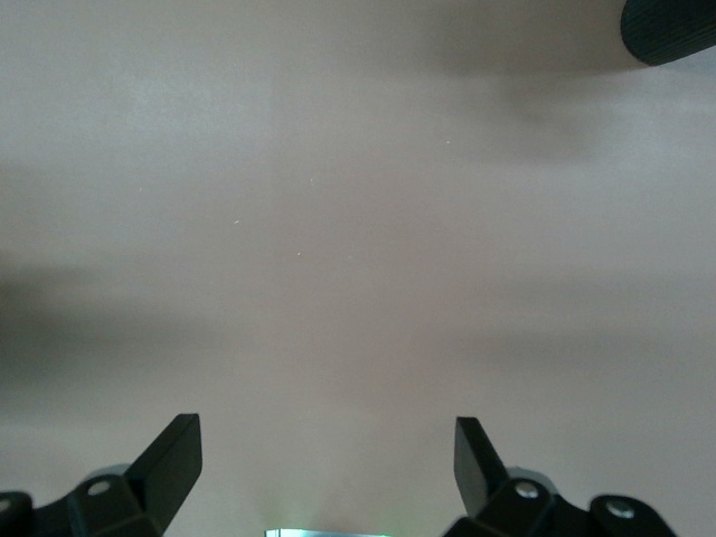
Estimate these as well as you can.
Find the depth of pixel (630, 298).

55.9 cm

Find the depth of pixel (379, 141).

52.8 cm

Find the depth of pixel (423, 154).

53.0 cm

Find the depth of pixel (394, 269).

56.4 cm

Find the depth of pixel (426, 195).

54.1 cm

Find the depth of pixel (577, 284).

55.8 cm

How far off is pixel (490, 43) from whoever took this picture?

49.9 cm

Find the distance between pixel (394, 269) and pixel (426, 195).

10.3 cm

